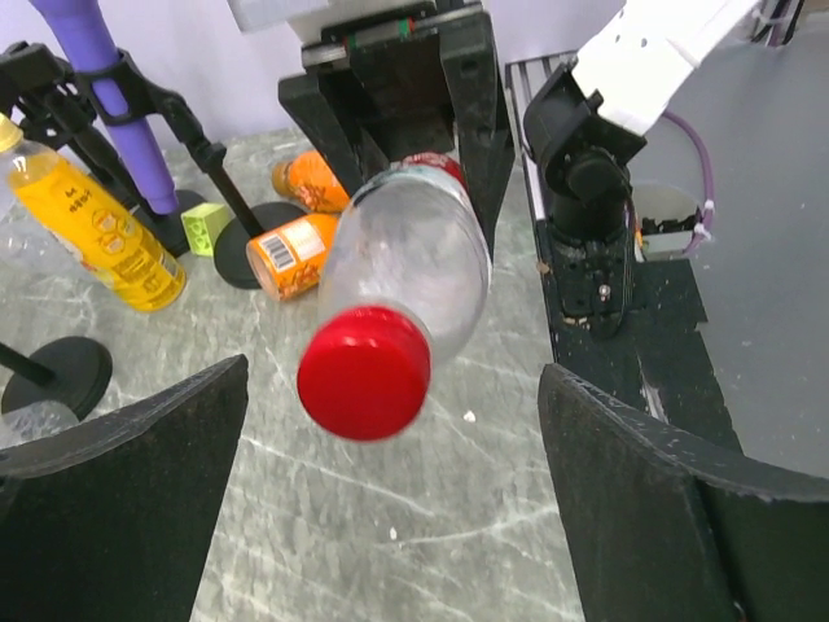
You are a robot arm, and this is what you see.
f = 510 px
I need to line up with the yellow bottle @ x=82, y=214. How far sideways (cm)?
28.6 centimeters to the left.

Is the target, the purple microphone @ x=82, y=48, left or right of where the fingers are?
Left.

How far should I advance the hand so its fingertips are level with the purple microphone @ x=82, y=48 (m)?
0.287 meters.

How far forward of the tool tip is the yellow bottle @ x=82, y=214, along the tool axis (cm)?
26.0 centimeters.

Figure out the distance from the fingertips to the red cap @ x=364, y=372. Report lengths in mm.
35 millimeters.

